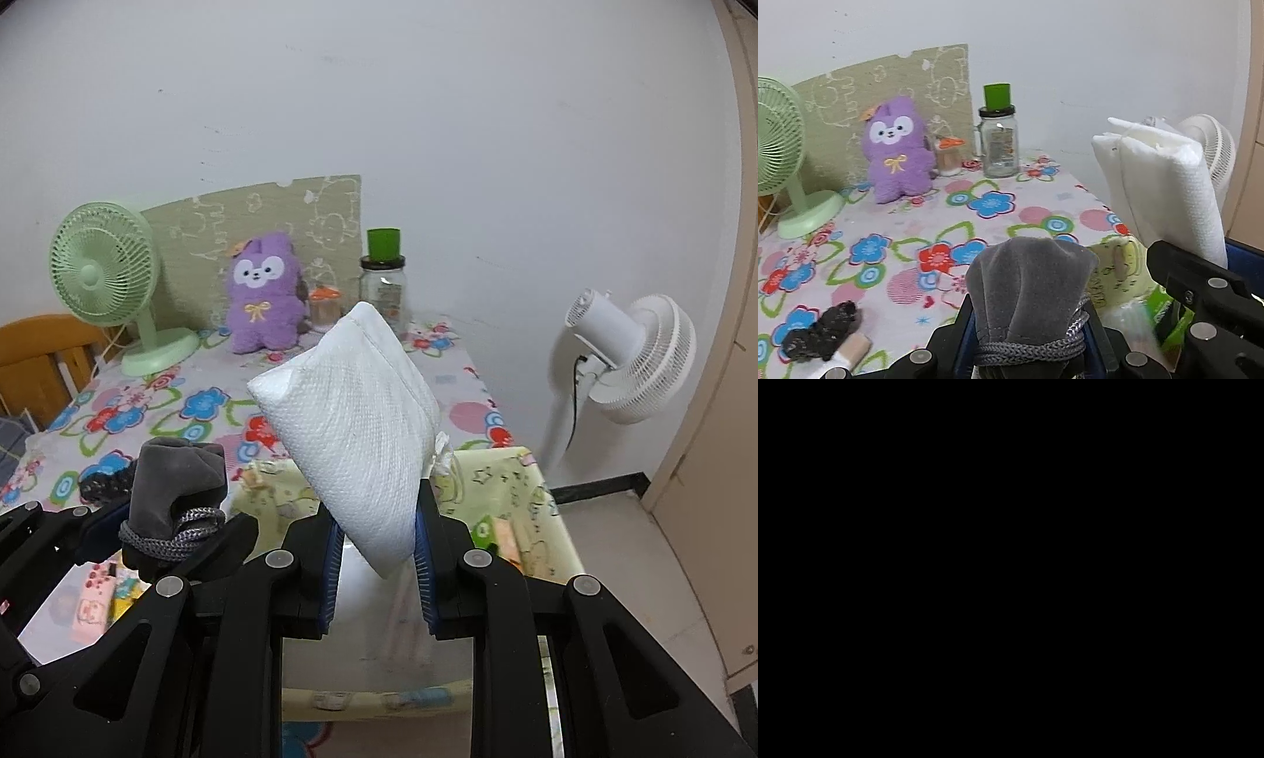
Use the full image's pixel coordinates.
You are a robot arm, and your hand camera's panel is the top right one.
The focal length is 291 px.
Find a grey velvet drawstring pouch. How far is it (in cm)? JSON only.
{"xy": [1030, 299], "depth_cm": 8.4}
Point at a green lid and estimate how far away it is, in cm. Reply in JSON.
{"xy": [997, 96], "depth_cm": 50.0}
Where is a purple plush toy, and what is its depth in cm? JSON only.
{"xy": [898, 151], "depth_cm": 50.4}
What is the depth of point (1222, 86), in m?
0.794
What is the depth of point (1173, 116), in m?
0.805
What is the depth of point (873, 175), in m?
0.504
